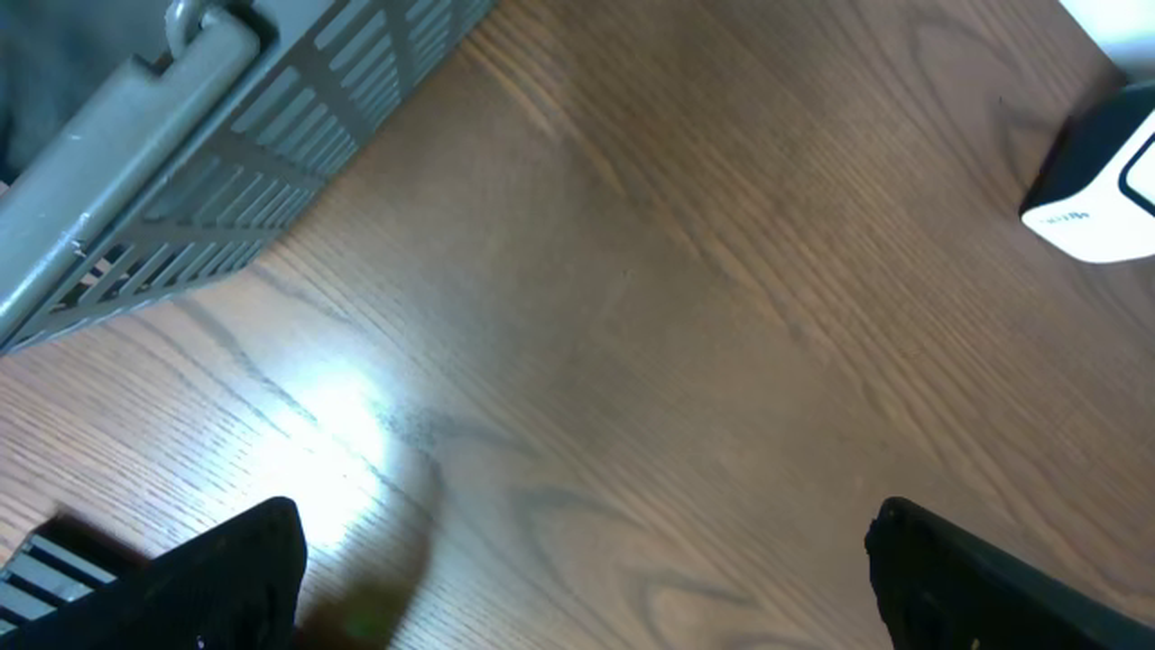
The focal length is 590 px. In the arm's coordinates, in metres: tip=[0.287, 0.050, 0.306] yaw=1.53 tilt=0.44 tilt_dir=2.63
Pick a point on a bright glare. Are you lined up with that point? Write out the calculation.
Bright glare: pixel (334, 407)
Spot straight below the gripper: (484, 344)
Gap right in the image: about -0.099 m
Gap up in the image: about -0.041 m
Image right, in the arm's axes = (cos(yaw), sin(yaw)) = (cos(1.53), sin(1.53)) = (0.041, 0.999)
Image up, in the arm's axes = (-sin(yaw), cos(yaw)) = (-0.999, 0.041)
Move = gap right * image right + gap up * image up = -0.099 * (0.041, 0.999) + (-0.041) * (-0.999, 0.041) = (0.037, -0.101) m
Goal = tip + move = (0.287, 0.050) + (0.037, -0.101) = (0.324, -0.051) m
Length of the move = sqrt(0.037^2 + (-0.101)^2) = 0.108 m
Lined up (within 0.02 m)? 0.108 >= 0.02, so no
